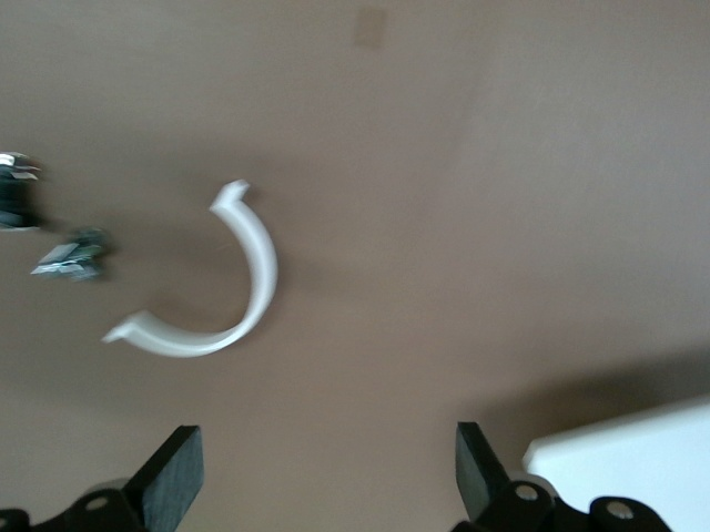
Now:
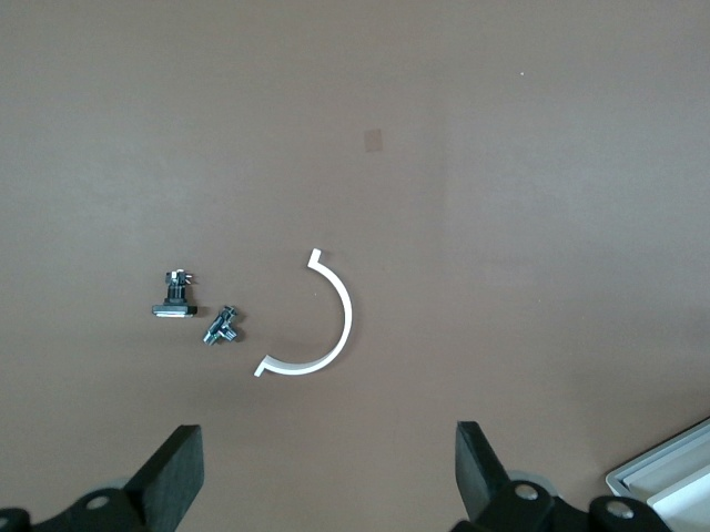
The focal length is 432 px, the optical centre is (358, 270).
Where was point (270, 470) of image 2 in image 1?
[121, 448]
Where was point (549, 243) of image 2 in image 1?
[578, 268]
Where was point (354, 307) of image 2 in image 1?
[278, 278]
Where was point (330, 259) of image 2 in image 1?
[257, 200]
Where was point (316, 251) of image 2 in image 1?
[237, 184]
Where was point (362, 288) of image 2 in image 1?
[293, 257]
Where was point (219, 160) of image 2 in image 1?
out of view
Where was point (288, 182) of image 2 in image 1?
[215, 57]
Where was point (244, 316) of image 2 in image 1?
[112, 248]
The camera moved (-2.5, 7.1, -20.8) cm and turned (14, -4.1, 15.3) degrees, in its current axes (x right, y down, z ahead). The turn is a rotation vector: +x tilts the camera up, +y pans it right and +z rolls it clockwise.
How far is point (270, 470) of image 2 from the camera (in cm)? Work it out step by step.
In image 1: (121, 448)
Lens distortion: small
With the camera's turn undone = (121, 448) rotated by (-14, 4.1, -15.3) degrees = (201, 642)
Disparity in y = 642 - 470 = 172 px
Pixels from centre = 642 - 270 = 372 px
Depth = (focal length × move down - pixels from centre × move ahead) / disparity = (432 × 7.1 - 372 × (-20.8)) / 172 = (3067.2 - (-7737.6)) / 172 = 10804.8 / 172 = 62.8 cm
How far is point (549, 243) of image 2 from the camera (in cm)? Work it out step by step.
In image 1: (578, 268)
Lens distortion: small
With the camera's turn undone = (578, 268) rotated by (-14, 4.1, -15.3) degrees = (627, 310)
Disparity in x = 627 - 549 = 78 px
Pixels from centre = 627 - 358 = 269 px
Depth = (focal length × move right - pixels from centre × move ahead) / disparity = (432 × (-2.5) - 269 × (-20.8)) / 78 = (-1080 - (-5595.2)) / 78 = 4515.2 / 78 = 57.9 cm
